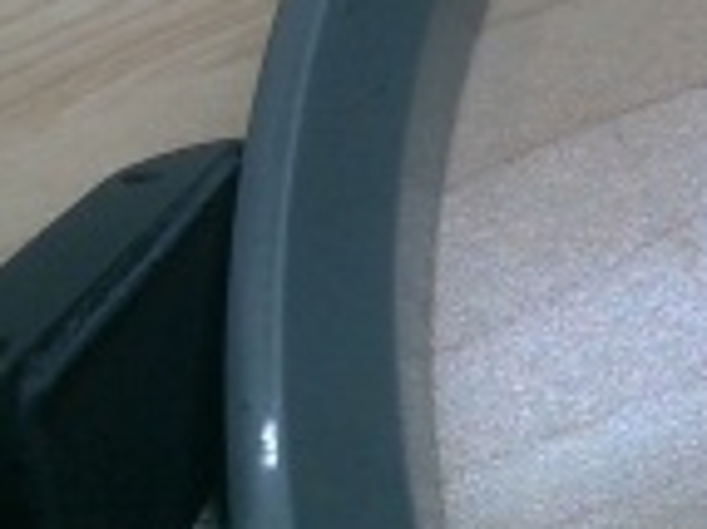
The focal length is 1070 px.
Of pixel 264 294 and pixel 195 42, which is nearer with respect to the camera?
pixel 264 294

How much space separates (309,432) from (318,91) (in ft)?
0.088

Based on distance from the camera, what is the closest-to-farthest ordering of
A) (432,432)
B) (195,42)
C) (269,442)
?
1. (269,442)
2. (432,432)
3. (195,42)

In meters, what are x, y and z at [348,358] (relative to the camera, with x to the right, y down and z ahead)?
(0.000, 0.007, 0.082)

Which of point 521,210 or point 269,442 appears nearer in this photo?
point 269,442

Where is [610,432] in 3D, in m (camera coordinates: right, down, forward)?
(0.024, 0.016, 0.099)

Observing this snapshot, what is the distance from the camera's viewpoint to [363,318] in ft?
0.275

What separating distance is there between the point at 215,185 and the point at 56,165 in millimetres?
41

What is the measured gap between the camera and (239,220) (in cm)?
8.6

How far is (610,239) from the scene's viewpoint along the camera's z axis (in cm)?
10.6

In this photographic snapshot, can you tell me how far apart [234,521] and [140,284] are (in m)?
0.018

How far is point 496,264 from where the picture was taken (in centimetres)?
10.7

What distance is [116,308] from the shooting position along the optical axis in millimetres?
74

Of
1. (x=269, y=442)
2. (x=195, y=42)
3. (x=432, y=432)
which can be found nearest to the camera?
(x=269, y=442)

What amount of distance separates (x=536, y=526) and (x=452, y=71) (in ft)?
0.149

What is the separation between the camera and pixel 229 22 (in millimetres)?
124

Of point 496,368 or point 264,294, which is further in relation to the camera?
point 496,368

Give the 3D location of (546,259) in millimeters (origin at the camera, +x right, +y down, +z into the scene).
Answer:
(19, 0, 106)

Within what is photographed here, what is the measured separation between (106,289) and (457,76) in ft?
0.164

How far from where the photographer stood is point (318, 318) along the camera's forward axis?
0.083m

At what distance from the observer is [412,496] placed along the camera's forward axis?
0.265 ft

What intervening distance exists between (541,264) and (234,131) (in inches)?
1.43

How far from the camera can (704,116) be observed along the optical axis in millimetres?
108
